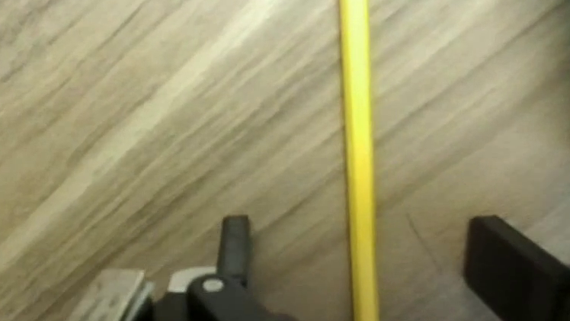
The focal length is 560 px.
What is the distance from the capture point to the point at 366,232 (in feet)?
0.526

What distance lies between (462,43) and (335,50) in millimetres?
34

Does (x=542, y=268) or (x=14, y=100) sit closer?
(x=542, y=268)

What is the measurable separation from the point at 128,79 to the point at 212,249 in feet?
0.183

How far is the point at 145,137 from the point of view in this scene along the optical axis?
0.161 m

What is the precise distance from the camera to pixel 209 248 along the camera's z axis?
0.169 meters

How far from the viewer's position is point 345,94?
0.502ft

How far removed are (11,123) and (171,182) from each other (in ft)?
0.161

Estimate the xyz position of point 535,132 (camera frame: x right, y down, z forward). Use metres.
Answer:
(0.070, -0.008, 0.158)

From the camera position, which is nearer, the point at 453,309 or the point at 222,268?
the point at 222,268

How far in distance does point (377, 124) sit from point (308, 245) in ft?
0.135

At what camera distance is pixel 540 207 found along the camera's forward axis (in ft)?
0.536

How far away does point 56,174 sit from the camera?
16.4 centimetres

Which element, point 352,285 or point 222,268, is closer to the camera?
point 222,268

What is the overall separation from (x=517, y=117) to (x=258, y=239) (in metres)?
0.081

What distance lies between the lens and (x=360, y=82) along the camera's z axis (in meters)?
0.151

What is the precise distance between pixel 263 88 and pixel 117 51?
41 millimetres

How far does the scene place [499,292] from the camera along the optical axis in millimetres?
149

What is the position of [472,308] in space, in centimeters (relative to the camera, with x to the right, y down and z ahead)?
(5.8, 4.6, 17.1)

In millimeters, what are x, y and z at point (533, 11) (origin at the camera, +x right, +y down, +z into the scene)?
(65, -39, 151)

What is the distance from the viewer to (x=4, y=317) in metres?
0.176
